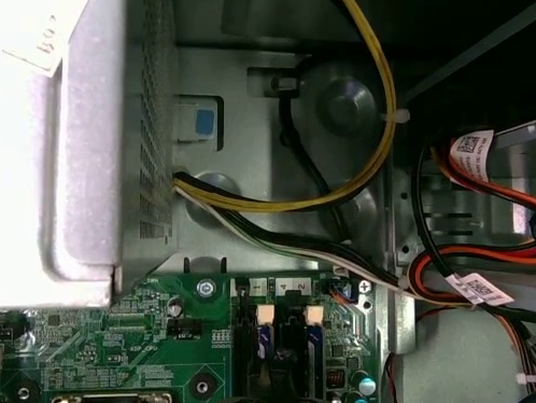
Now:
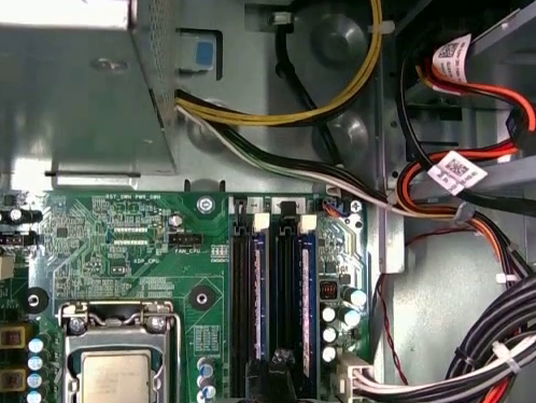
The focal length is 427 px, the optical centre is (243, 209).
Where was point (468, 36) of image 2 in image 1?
[491, 131]
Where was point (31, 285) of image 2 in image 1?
[22, 376]
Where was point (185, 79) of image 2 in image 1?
[184, 148]
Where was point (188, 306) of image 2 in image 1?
[188, 395]
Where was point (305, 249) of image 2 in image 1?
[310, 342]
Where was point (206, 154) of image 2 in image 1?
[206, 229]
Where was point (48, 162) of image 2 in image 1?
hidden
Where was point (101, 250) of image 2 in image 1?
[96, 338]
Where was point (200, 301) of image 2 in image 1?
[201, 389]
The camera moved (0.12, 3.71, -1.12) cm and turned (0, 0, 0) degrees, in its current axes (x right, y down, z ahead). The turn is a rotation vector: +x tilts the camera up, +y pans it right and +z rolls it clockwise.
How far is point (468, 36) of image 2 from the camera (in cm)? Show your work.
Match in image 1: (491, 131)
Lens distortion: small
Corrected for the turn = (491, 131) rotated by (0, 0, 0) degrees = (491, 131)
Shift in y = 131 - 36 = 95 px
Pixels from centre = 131 - 209 = -78 px
Depth = (focal length × move down - pixels from centre × move ahead) / shift = (427 × 3.71 - (-78) × (-1.12)) / 95 = (1584.17 - 87.36) / 95 = 1496.81 / 95 = 15.8 cm
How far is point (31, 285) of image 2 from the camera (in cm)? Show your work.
Match in image 1: (22, 376)
Lens distortion: small
Corrected for the turn = (22, 376) rotated by (0, 0, 0) degrees = (22, 376)
Shift in y = 376 - 285 = 91 px
Pixels from centre = 376 - 209 = 167 px
Depth = (focal length × move down - pixels from centre × move ahead) / shift = (427 × 3.71 - 167 × (-1.12)) / 91 = (1584.17 - (-187.04)) / 91 = 1771.21 / 91 = 19.5 cm
